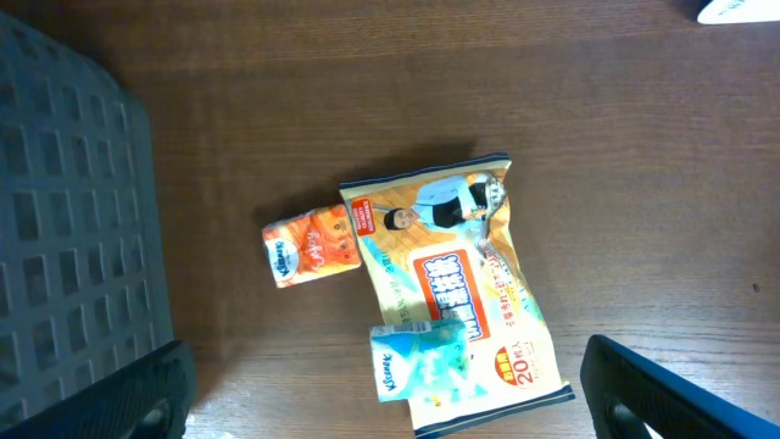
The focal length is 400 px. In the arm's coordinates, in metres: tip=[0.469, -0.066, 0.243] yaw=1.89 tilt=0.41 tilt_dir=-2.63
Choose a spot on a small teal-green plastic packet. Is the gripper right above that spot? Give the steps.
Small teal-green plastic packet: at (418, 349)
Where the gripper would land: (412, 248)
Offset right in the picture ≈ 0.006 m
Offset up in the picture ≈ -0.074 m
Picture right, in the arm's axes = (cos(yaw), sin(yaw)) = (cos(1.89), sin(1.89)) = (-0.314, 0.949)
Picture up, in the arm's axes = (-sin(yaw), cos(yaw)) = (-0.949, -0.314)
Move = offset right * picture right + offset up * picture up = 0.006 * (-0.314, 0.949) + (-0.074) * (-0.949, -0.314) = (0.068, 0.029) m
Goal = tip + move = (0.469, -0.066) + (0.068, 0.029) = (0.537, -0.037) m
Distance to move = sqrt(0.068^2 + 0.029^2) = 0.074 m
Lined up (within 0.02 m)? 0.074 >= 0.02, so no
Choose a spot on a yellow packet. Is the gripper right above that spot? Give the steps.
Yellow packet: at (429, 214)
Where the gripper would land: (412, 248)
Offset right in the picture ≈ 0.013 m
Offset up in the picture ≈ 0.026 m
Picture right, in the arm's axes = (cos(yaw), sin(yaw)) = (cos(1.89), sin(1.89)) = (-0.314, 0.949)
Picture up, in the arm's axes = (-sin(yaw), cos(yaw)) = (-0.949, -0.314)
Move = offset right * picture right + offset up * picture up = 0.013 * (-0.314, 0.949) + 0.026 * (-0.949, -0.314) = (-0.029, 0.004) m
Goal = tip + move = (0.469, -0.066) + (-0.029, 0.004) = (0.440, -0.062) m
Distance to move = sqrt((-0.029)^2 + 0.004^2) = 0.029 m
Lined up (within 0.02 m)? 0.029 >= 0.02, so no
